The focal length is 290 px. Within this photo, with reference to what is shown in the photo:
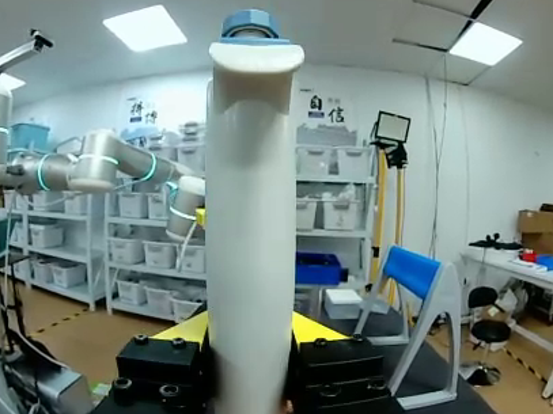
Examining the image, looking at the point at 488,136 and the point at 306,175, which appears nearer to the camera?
the point at 306,175

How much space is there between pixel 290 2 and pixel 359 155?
51.83 inches

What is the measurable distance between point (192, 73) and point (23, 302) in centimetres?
315.8

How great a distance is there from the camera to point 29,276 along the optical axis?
2.422 meters

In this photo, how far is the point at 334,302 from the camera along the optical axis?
86.5cm

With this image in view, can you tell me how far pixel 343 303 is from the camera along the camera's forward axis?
2.821ft

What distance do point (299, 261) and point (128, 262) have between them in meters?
1.557

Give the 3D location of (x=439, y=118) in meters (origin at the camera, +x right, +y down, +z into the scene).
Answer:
(1.791, -0.952, 2.656)

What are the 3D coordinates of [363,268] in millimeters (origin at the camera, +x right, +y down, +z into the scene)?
(822, 567, 2568)

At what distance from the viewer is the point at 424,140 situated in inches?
104.89

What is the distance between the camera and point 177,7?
5.752 feet

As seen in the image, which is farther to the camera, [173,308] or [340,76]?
[340,76]

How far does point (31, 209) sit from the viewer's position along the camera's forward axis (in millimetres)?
2479

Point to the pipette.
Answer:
(250, 247)

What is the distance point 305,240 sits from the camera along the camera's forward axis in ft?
8.910

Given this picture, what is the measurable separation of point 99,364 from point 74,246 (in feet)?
6.601

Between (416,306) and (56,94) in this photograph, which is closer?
(416,306)

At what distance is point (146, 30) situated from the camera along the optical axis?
1.961 meters
